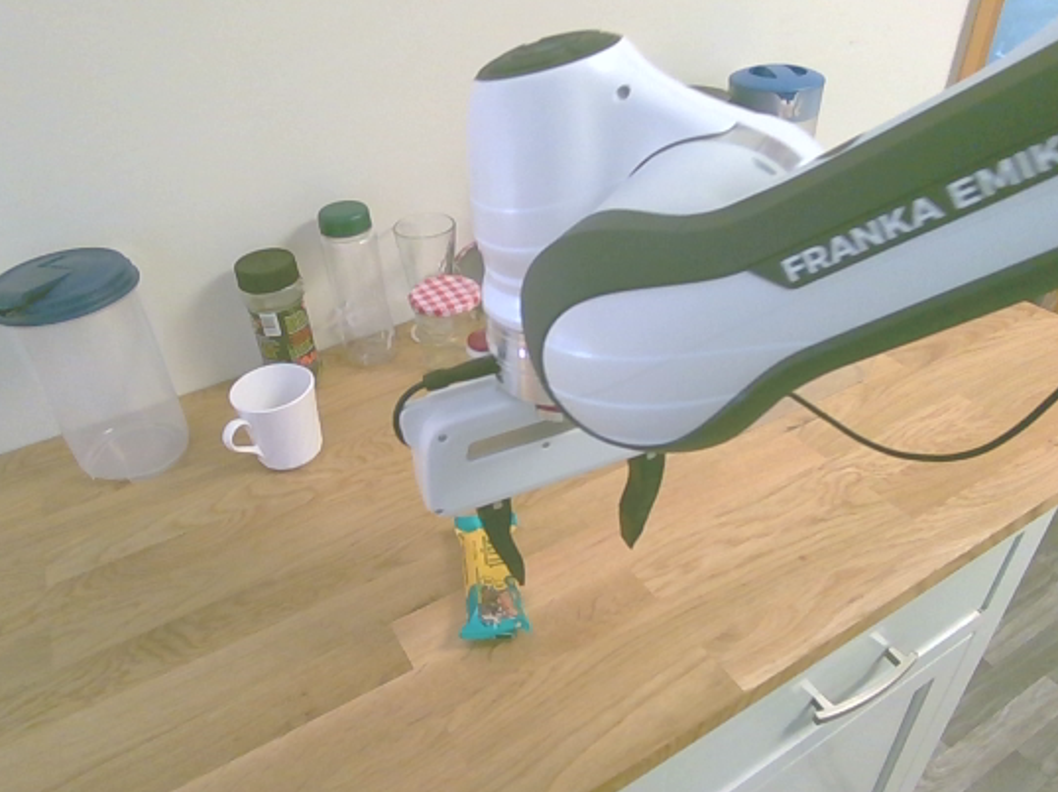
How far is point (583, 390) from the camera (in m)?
0.28
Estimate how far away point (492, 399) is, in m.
0.44
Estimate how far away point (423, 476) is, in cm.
44.9
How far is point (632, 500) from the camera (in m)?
0.53
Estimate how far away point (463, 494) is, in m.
0.47
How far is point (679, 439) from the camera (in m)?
0.28
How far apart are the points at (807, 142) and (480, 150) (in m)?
0.14
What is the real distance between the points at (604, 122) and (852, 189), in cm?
14.2
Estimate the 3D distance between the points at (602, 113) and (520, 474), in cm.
22.1
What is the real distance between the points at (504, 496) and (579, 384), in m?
0.22
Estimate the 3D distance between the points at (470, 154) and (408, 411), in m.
0.15
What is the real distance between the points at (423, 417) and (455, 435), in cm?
2.0
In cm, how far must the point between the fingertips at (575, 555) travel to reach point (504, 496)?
10.3
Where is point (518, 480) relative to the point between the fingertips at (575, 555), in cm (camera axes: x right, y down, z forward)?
-4.3, -6.3, -8.7
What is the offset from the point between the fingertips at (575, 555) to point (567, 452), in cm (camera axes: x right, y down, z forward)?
-1.3, -7.9, -8.6
